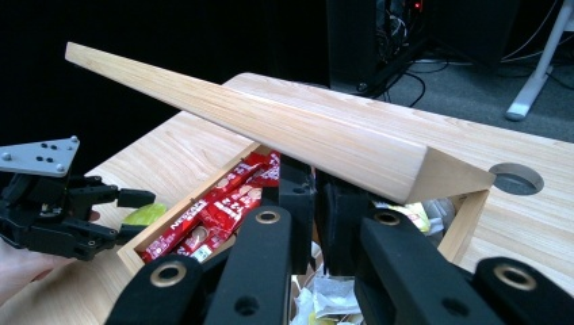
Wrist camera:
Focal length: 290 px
Find out if the point at column 72, row 252 is farther than 16 centimeters from the camera
a. No
b. Yes
b
Find out if the point at column 481, row 234 is farther than 36 centimeters from the camera
a. No
b. Yes
a
Find out if the point at column 243, row 80 is farther than 50 centimeters from the camera
a. No
b. Yes
b
Find out if the point at column 326, row 94 is farther than 100 centimeters from the camera
a. No
b. Yes
a
Find out if the point at column 249, row 237 is farther than 10 centimeters from the camera
a. No
b. Yes
a
Find out if the point at column 336, row 83 is farther than 400 centimeters from the camera
a. No
b. Yes
a
Work out how far the point at column 249, row 237 is from the point at column 34, row 113.
a. 94.8 centimeters
b. 135.4 centimeters
a
